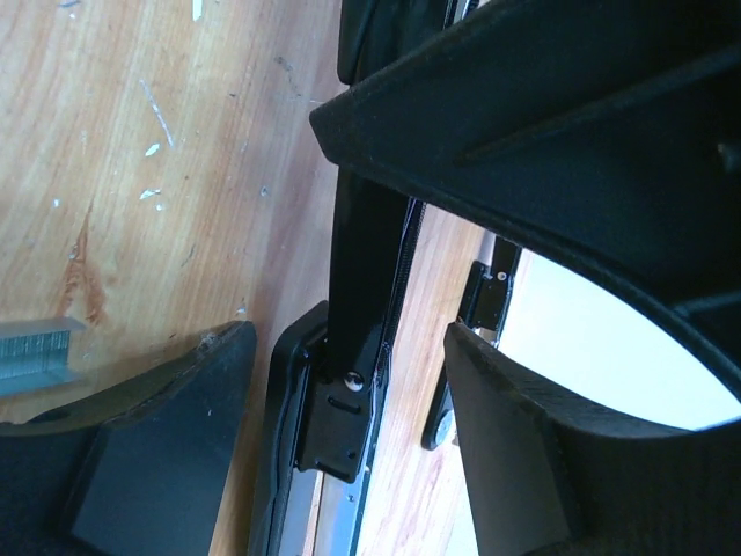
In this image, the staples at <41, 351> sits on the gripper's left.
